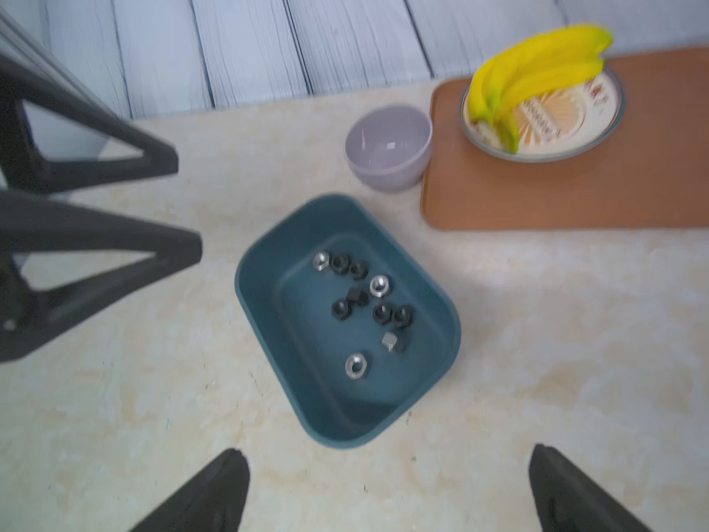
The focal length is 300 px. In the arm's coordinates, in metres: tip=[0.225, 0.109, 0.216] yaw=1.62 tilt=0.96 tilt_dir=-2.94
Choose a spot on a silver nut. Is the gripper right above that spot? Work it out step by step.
Silver nut: pixel (379, 285)
Going straight down, the gripper lands at: (439, 451)
Offset right in the image ≈ -0.059 m
Offset up in the image ≈ 0.162 m
Image right, in the arm's axes = (cos(yaw), sin(yaw)) = (cos(1.62), sin(1.62)) = (-0.049, 0.999)
Image up, in the arm's axes = (-sin(yaw), cos(yaw)) = (-0.999, -0.049)
Move = offset right * image right + offset up * image up = -0.059 * (-0.049, 0.999) + 0.162 * (-0.999, -0.049) = (-0.159, -0.067) m
Goal = tip + move = (0.225, 0.109) + (-0.159, -0.067) = (0.066, 0.042) m
Distance to move = sqrt((-0.159)^2 + (-0.067)^2) = 0.173 m
Lined up (within 0.02 m)? 0.173 >= 0.02, so no
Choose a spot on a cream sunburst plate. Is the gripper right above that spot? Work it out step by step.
Cream sunburst plate: pixel (568, 119)
Going straight down, the gripper lands at: (439, 451)
Offset right in the image ≈ 0.186 m
Offset up in the image ≈ 0.344 m
Image right, in the arm's axes = (cos(yaw), sin(yaw)) = (cos(1.62), sin(1.62)) = (-0.049, 0.999)
Image up, in the arm's axes = (-sin(yaw), cos(yaw)) = (-0.999, -0.049)
Move = offset right * image right + offset up * image up = 0.186 * (-0.049, 0.999) + 0.344 * (-0.999, -0.049) = (-0.353, 0.169) m
Goal = tip + move = (0.225, 0.109) + (-0.353, 0.169) = (-0.128, 0.278) m
Distance to move = sqrt((-0.353)^2 + 0.169^2) = 0.391 m
Lined up (within 0.02 m)? 0.391 >= 0.02, so no
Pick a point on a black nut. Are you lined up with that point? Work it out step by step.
Black nut: pixel (340, 309)
Going straight down, the gripper lands at: (439, 451)
Offset right in the image ≈ -0.104 m
Offset up in the image ≈ 0.136 m
Image right, in the arm's axes = (cos(yaw), sin(yaw)) = (cos(1.62), sin(1.62)) = (-0.049, 0.999)
Image up, in the arm's axes = (-sin(yaw), cos(yaw)) = (-0.999, -0.049)
Move = offset right * image right + offset up * image up = -0.104 * (-0.049, 0.999) + 0.136 * (-0.999, -0.049) = (-0.131, -0.111) m
Goal = tip + move = (0.225, 0.109) + (-0.131, -0.111) = (0.094, -0.002) m
Distance to move = sqrt((-0.131)^2 + (-0.111)^2) = 0.172 m
Lined up (within 0.02 m)? 0.172 >= 0.02, so no
